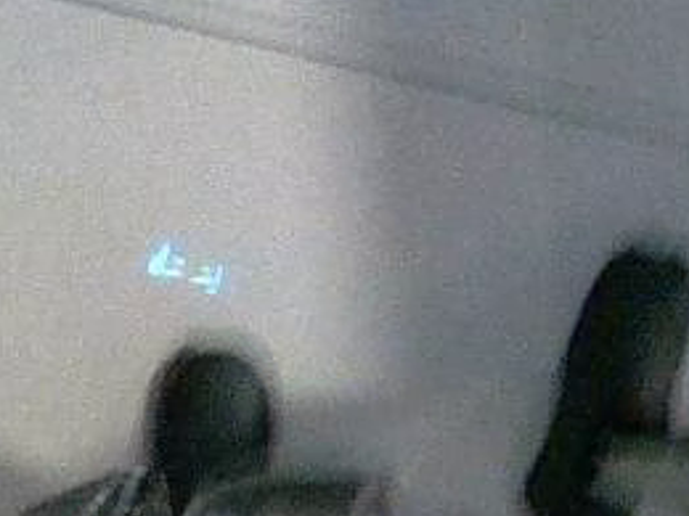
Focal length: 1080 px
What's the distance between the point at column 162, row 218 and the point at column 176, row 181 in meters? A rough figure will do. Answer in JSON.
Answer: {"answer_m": 0.02}
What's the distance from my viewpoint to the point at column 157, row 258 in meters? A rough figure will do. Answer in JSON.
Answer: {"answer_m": 0.59}
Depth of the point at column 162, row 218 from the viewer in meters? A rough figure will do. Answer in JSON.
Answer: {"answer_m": 0.59}
